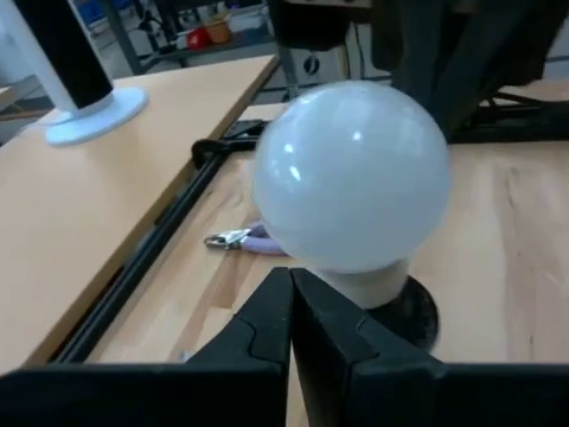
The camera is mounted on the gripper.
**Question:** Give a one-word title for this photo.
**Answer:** Workbench

**Question:** I'd like to know which is nearer the camera: the surface at 504,174 or the surface at 524,291.
**Answer:** Between the surface at 504,174 and the surface at 524,291, the one closer to the camera is the surface at 524,291.

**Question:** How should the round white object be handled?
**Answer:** Grip it gently and avoid squeezing hard, as it may be fragile.

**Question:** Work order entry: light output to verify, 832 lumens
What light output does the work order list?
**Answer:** The work order lists a light output of 832 lumens.

**Question:** how much deeper in the frame is the surface at 197,178 than the white globe at 353,176
(Unit: centimeters)
**Answer:** The distance from the camera to the surface at 197,178 exceeds that to the white globe at 353,176 by 54.4 centimetres.

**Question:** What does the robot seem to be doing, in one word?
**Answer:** Grasping

